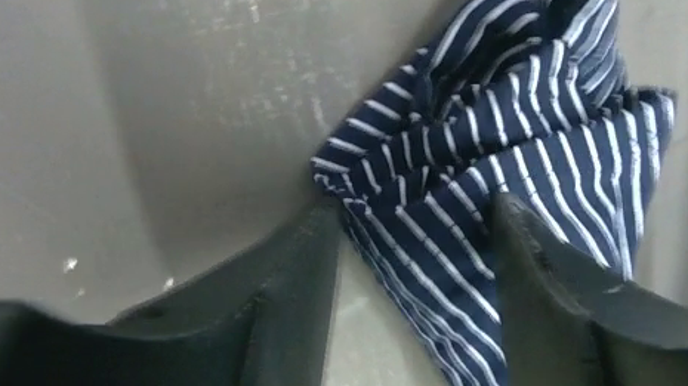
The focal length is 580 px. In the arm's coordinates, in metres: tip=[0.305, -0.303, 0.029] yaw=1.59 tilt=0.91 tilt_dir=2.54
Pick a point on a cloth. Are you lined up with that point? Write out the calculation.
Cloth: at (517, 102)
Where the gripper would land if it went straight down: (412, 206)
Offset right in the picture ≈ 0.020 m
Offset up in the picture ≈ 0.027 m
Picture right, in the arm's axes = (cos(yaw), sin(yaw)) = (cos(1.59), sin(1.59)) = (-0.019, 1.000)
Picture up, in the arm's axes = (-sin(yaw), cos(yaw)) = (-1.000, -0.019)
Move = offset right × picture right + offset up × picture up = 0.020 × (-0.019, 1.000) + 0.027 × (-1.000, -0.019) = (-0.027, 0.019) m
Goal = tip + move = (0.305, -0.303) + (-0.027, 0.019) = (0.278, -0.284) m
Length of the move = √((-0.027)² + 0.019²) = 0.033 m
Lined up (within 0.02 m)? 0.033 ≥ 0.02, so no
